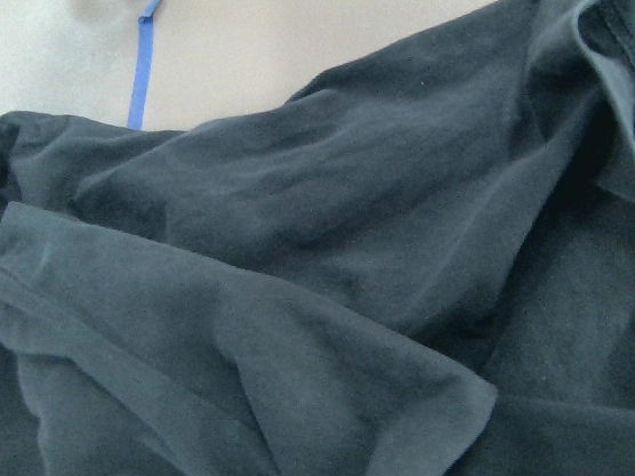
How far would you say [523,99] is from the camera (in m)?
0.202

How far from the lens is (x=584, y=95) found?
17.0 cm

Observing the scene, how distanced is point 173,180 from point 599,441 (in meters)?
0.179

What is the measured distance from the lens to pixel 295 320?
0.176 metres

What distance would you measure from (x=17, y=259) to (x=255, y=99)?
13.0 centimetres

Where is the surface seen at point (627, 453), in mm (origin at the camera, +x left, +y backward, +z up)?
(-88, -150, -61)

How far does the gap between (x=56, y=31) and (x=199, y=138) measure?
175mm

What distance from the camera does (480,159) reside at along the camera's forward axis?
0.201 metres

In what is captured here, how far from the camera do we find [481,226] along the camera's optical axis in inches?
7.05

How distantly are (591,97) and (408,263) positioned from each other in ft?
0.267

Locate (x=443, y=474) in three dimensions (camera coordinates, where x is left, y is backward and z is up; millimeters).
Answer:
(-38, -162, -72)

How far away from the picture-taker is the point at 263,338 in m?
0.174

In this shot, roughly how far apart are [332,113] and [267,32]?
0.076 meters

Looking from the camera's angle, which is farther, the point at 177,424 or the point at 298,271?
the point at 298,271

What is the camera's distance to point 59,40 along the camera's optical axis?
12.86 inches

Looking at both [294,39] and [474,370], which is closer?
[474,370]

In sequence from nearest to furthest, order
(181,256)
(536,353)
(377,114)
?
(536,353), (181,256), (377,114)

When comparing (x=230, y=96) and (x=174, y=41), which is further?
(x=174, y=41)

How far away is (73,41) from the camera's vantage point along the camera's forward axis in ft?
1.055

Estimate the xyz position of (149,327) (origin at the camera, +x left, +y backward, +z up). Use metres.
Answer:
(0.060, -0.189, -0.032)

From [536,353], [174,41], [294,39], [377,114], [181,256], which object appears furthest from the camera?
[174,41]

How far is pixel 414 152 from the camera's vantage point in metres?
0.205

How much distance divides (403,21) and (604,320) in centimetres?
16.0
